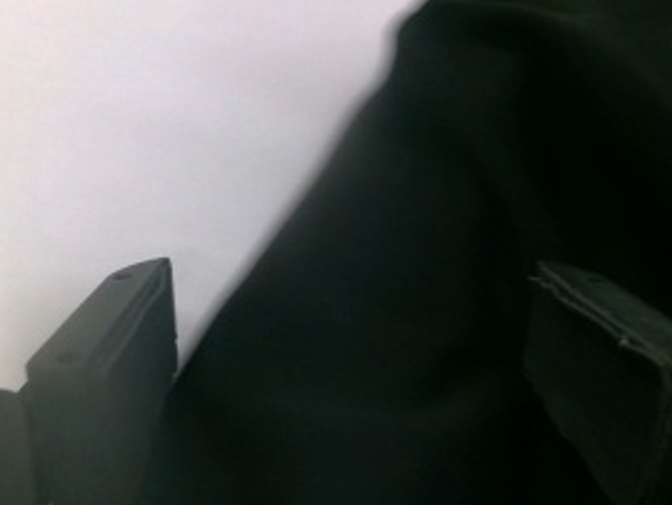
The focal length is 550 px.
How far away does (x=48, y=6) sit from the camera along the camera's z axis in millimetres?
147

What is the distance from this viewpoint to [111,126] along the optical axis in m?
0.129

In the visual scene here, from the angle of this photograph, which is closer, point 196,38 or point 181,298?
point 181,298

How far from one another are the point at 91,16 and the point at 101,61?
18mm

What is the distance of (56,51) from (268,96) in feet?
0.190

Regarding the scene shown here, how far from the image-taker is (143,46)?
0.142 meters

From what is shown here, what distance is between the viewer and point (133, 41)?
0.468ft

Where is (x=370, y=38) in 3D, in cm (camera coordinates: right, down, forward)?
(0.9, -5.7, 14.6)

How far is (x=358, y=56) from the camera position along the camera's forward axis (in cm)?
14.3

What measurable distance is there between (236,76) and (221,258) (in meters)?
0.058

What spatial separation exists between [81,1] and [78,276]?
87 millimetres

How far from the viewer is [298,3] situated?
0.155 meters

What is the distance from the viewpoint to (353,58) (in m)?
0.144

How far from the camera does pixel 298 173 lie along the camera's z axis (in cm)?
12.0

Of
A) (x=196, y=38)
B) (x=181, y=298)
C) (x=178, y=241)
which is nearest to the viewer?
(x=181, y=298)

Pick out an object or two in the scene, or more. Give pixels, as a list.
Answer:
- dark cloth [585,126]

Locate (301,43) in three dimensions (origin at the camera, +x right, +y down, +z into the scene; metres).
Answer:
(-0.010, -0.056, 0.147)

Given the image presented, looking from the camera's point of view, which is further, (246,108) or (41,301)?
(246,108)
